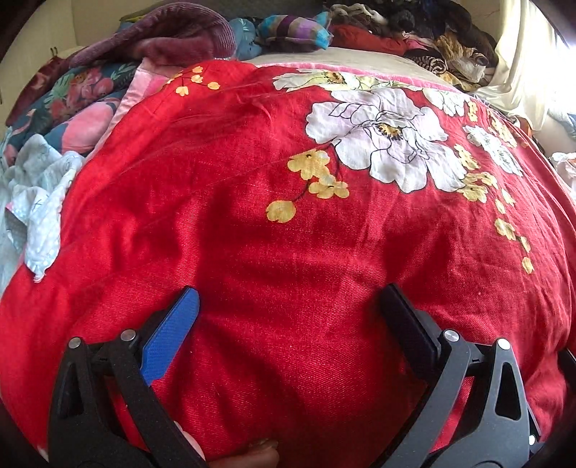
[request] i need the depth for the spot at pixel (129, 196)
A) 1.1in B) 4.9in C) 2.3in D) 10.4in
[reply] B)
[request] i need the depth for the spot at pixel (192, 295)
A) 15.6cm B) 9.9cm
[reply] B)
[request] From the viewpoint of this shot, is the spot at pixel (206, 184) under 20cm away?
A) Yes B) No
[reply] A)
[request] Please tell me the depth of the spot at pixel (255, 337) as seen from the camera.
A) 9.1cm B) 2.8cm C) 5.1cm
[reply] A)
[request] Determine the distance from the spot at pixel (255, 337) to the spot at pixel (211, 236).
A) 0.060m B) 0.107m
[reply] A)
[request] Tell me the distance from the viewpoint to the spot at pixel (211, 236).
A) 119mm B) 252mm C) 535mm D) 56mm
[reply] A)
